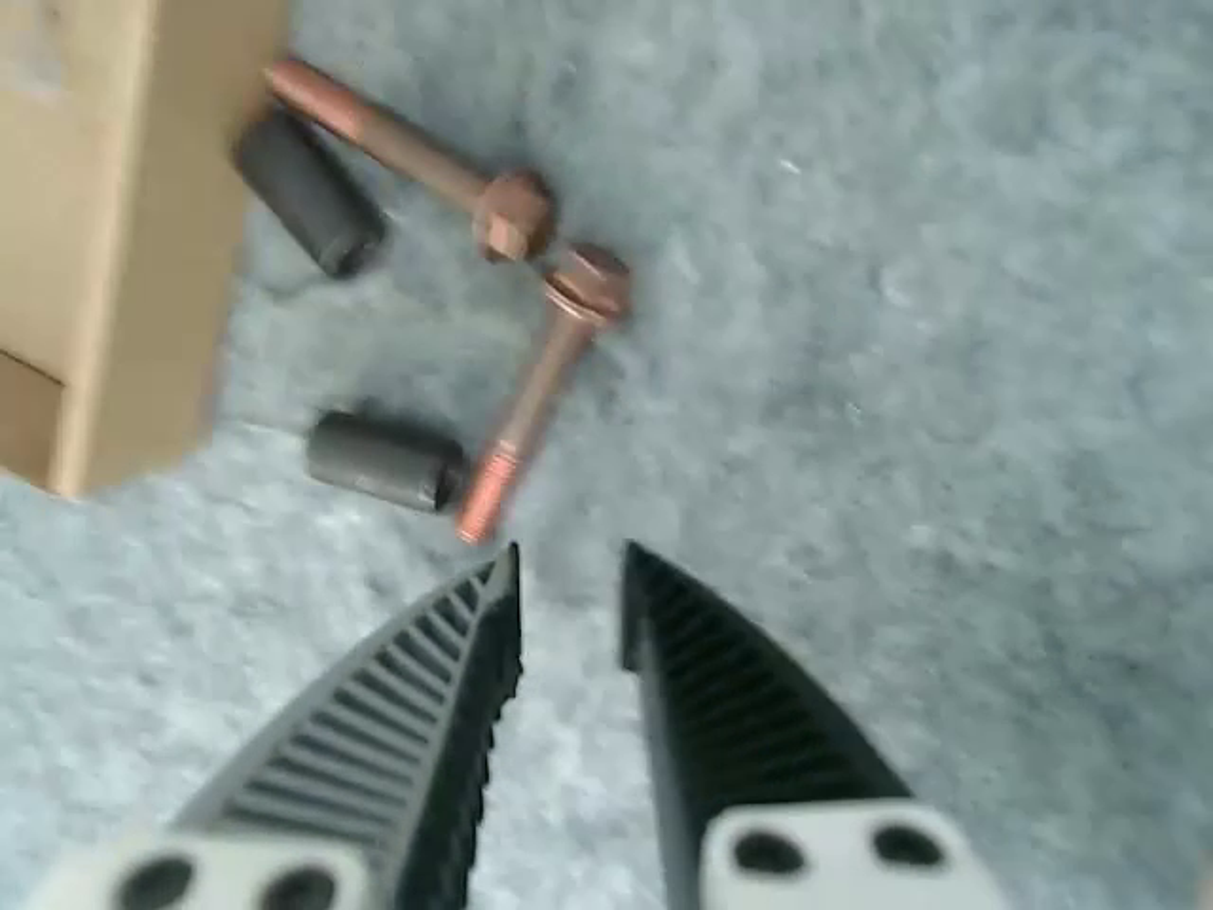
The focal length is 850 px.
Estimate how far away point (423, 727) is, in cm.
9.3
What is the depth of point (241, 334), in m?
0.215
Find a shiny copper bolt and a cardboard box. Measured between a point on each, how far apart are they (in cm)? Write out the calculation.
Shiny copper bolt: at (592, 283), depth ≈ 17.5 cm
Cardboard box: at (120, 184), depth ≈ 18.3 cm
Offset across the image ≈ 10.3 cm
Depth offset = 18.3 - 17.5 = 0.8 cm
Total distance = √(offset across the image² + depth offset²) = √(10.3² + 0.8²) = 10.3 cm
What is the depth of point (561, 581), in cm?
20.2
